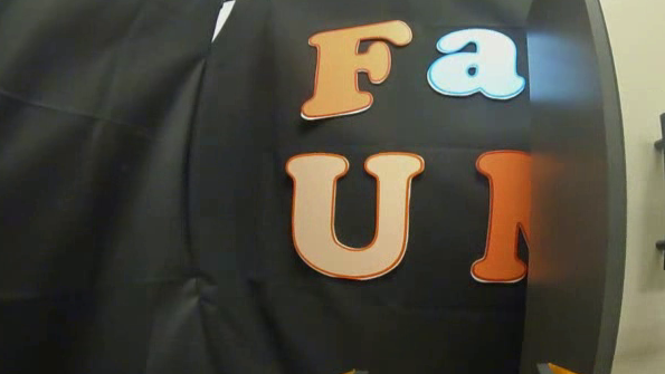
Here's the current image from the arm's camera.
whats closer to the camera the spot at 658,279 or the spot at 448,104 spot at 658,279
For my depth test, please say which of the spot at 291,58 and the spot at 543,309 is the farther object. spot at 291,58
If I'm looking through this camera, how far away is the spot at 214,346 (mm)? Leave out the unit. 813
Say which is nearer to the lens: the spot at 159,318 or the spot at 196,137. spot at 159,318
